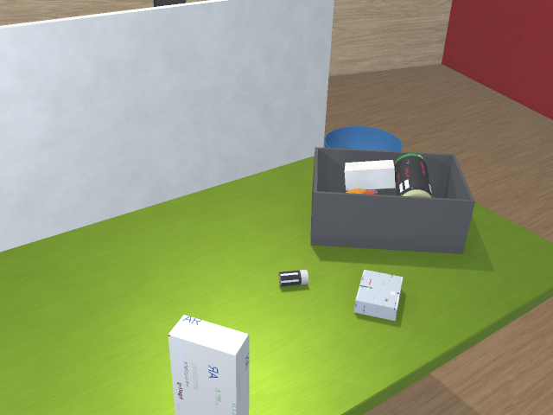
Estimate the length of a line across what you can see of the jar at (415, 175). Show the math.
Real size ≈ 6.6 cm
Endpoints: (394, 178), (428, 174)
Size in the image = √((428 - 394)² + (178 - 174)²) = 34 px
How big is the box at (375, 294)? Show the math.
Real size ≈ 6.9 cm
Endpoints: (358, 291), (398, 298)
Size in the image = √((398 - 358)² + (298 - 291)²) = 41 px
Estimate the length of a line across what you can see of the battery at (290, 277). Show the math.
Real size ≈ 5.3 cm
Endpoints: (279, 279), (308, 276)
Size in the image = √((308 - 279)² + (279 - 276)²) = 29 px
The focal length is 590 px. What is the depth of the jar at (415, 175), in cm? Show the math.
Depth = focal length · real size / size in the image = 590 · 6.6 / 34 = 114.5 cm
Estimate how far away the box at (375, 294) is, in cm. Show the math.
Depth = focal length · real size / size in the image = 590 · 6.9 / 41 = 99.3 cm
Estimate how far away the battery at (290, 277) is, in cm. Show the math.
Depth = focal length · real size / size in the image = 590 · 5.3 / 29 = 107.8 cm
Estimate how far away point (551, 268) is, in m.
1.13
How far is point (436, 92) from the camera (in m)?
4.04
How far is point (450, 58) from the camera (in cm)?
446.3
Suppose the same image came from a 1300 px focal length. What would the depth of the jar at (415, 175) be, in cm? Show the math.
Depth = focal length · real size / size in the image = 1300 · 6.6 / 34 = 252.4 cm
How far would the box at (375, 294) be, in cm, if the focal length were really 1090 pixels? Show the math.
Depth = focal length · real size / size in the image = 1090 · 6.9 / 41 = 183.4 cm
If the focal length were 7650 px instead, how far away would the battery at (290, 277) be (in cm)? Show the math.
Depth = focal length · real size / size in the image = 7650 · 5.3 / 29 = 1398.1 cm
